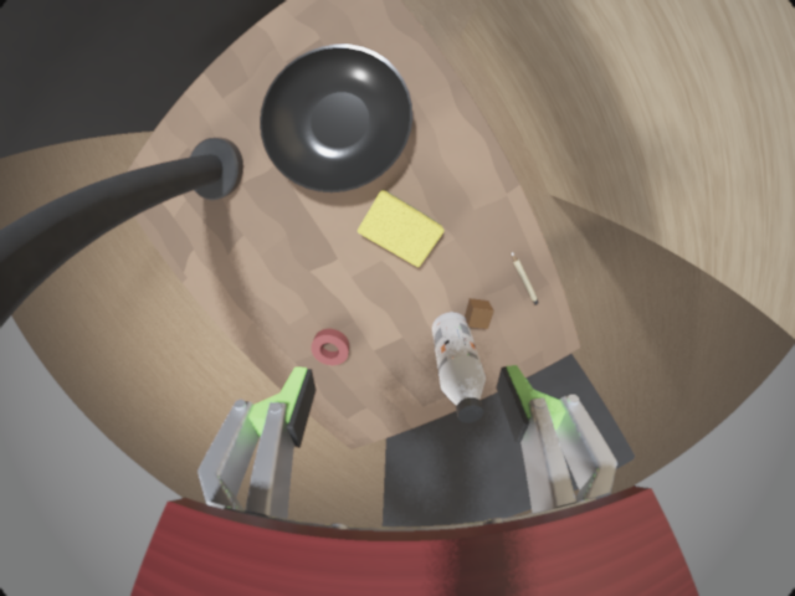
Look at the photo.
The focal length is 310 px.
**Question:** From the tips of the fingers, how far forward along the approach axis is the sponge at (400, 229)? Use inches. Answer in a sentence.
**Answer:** Measured along the approach axis, the fingertips are short of the sponge at (400, 229) by 11 in.

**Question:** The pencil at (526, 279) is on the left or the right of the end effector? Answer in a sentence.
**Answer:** With the gripper as reference, the pencil at (526, 279) sits to the right.

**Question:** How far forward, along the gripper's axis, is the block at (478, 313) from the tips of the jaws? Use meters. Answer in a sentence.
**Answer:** For the fingertips to be even with the block at (478, 313), the arm must advance 0.27 m.

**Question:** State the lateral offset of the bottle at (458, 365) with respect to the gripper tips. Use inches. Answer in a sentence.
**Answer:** The lateral shift required before the jaws line up with the bottle at (458, 365) is 3 in to the right.

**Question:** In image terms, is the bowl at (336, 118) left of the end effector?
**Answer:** Yes

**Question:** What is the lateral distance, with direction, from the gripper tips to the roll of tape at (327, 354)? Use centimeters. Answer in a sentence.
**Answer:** Seen from the wrist camera, the roll of tape at (327, 354) is offset from the fingertips by 12 cm to the left.

